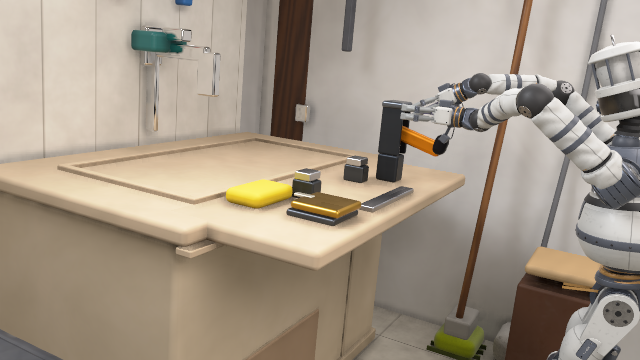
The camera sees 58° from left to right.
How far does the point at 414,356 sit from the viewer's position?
8.774 feet

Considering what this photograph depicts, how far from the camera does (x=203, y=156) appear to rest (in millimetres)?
2255

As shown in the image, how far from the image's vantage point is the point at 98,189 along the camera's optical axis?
1648mm

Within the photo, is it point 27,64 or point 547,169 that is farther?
point 547,169

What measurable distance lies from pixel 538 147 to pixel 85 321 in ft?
6.637

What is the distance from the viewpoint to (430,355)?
8.847 feet

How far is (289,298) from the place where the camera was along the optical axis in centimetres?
199.5

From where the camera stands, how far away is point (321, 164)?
2220mm

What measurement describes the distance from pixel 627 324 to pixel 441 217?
1.367 m

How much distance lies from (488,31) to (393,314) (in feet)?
4.996

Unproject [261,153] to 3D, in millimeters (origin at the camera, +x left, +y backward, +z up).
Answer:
(246, -2426, 112)

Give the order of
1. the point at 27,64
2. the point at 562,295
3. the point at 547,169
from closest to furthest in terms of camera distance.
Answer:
the point at 27,64
the point at 562,295
the point at 547,169

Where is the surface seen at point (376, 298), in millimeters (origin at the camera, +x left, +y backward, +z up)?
(-311, -3168, -652)

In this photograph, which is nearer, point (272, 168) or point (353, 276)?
point (272, 168)

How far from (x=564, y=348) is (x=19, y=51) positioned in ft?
6.353

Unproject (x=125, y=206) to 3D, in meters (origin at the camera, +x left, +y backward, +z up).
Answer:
(0.509, -1.508, -0.069)

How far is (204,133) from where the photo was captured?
9.086 ft

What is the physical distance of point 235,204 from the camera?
1.619 m

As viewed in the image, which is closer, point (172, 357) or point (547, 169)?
point (172, 357)

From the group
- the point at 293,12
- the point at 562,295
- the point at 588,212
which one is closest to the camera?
the point at 588,212

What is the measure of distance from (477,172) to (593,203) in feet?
3.900

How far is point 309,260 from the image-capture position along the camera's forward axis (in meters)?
1.303

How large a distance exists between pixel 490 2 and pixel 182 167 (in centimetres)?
160.9
